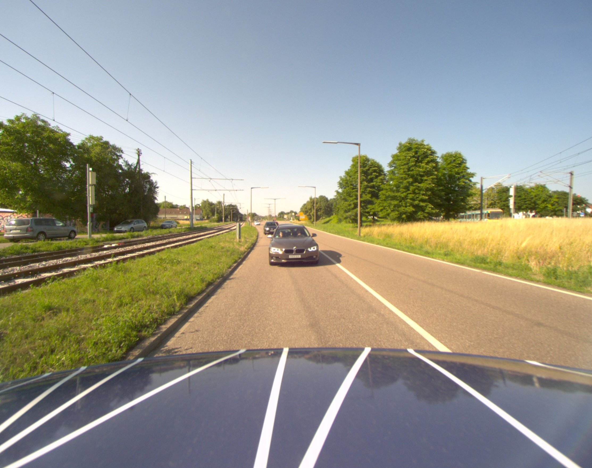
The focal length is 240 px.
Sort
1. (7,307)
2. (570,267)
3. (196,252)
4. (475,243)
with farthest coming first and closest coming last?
(475,243) → (196,252) → (570,267) → (7,307)

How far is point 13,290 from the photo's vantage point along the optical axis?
536 centimetres

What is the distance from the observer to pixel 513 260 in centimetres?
841

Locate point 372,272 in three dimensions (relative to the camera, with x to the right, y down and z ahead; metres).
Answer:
(2.43, 1.23, 7.87)

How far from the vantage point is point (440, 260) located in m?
9.60

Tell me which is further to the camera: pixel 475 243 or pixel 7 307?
pixel 475 243

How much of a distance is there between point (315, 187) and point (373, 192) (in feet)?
62.1

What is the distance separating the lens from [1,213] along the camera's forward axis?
31838 millimetres

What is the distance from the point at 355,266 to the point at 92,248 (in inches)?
541

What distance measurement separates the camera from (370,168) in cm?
3558

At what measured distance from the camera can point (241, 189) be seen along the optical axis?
1394 inches

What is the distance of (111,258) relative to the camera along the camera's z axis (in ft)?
31.3

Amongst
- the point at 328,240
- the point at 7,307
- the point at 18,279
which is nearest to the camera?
the point at 7,307

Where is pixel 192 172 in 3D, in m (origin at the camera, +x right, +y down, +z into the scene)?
(-15.01, -8.96, 34.14)

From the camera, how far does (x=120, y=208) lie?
107 feet

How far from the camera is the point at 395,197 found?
30835mm

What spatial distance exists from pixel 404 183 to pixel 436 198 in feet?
15.0

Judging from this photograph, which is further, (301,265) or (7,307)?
(301,265)

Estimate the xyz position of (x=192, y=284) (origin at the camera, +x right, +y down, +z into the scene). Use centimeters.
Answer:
(-236, 114, 547)

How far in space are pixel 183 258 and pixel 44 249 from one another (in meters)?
8.30

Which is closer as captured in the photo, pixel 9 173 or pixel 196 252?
pixel 196 252

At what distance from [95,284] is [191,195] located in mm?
32114

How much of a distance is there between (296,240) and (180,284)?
190 inches
